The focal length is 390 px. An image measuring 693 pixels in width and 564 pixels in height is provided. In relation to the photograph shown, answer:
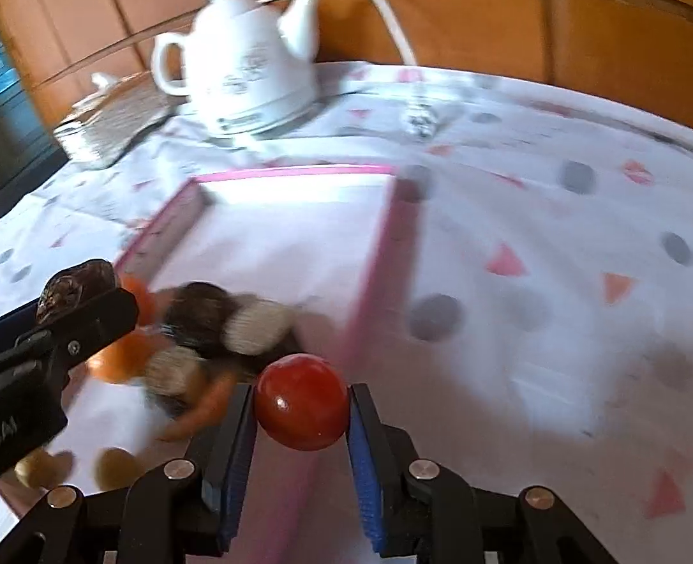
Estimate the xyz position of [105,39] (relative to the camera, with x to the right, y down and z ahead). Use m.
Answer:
(-0.522, -0.556, 0.637)

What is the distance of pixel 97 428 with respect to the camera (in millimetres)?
189

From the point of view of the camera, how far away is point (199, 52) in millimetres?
356

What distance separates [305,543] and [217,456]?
0.093m

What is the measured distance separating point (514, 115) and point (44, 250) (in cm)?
55.8

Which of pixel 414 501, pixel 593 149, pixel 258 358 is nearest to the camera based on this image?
pixel 414 501

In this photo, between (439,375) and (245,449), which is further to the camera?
(439,375)

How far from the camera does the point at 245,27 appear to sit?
0.342m

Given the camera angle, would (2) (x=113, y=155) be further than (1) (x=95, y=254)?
Yes

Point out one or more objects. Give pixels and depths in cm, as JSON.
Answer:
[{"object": "red tomato", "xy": [302, 403], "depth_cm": 10.8}, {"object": "carrot", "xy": [207, 409], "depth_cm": 17.6}, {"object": "patterned tablecloth", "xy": [596, 291], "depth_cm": 20.7}]

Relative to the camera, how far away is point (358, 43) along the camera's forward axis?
0.446 meters

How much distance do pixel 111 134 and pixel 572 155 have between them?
606 mm

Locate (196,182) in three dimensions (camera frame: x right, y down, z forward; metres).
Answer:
(-0.132, -0.089, 0.325)

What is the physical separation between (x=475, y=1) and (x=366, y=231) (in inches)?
12.43

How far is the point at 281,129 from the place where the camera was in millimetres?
416

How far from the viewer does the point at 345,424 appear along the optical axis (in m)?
0.112

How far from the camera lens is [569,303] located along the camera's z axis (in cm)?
20.5

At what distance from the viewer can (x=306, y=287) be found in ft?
0.794
